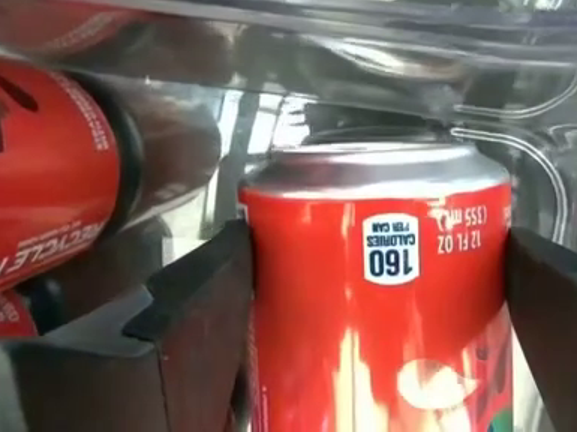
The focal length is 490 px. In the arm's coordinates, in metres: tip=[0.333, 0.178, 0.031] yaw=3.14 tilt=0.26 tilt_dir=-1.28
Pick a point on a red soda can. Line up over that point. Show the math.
Red soda can: pixel (379, 354)
Going straight down, the gripper lands at: (380, 251)
Error right in the image ≈ -0.001 m
Error up in the image ≈ -0.012 m
Image right, in the arm's axes = (cos(yaw), sin(yaw)) = (cos(3.14), sin(3.14)) = (-1.000, 0.002)
Image up, in the arm's axes = (-sin(yaw), cos(yaw)) = (-0.002, -1.000)
Move = error right × image right + error up × image up = -0.001 × (-1.000, 0.002) + (-0.012) × (-0.002, -1.000) = (0.001, 0.012) m
New position = tip + move = (0.333, 0.178) + (0.001, 0.012) = (0.334, 0.190) m
Distance to move = √(0.001² + 0.012²) = 0.012 m
Already lined up (within 0.02 m)? 0.012 < 0.02, so yes
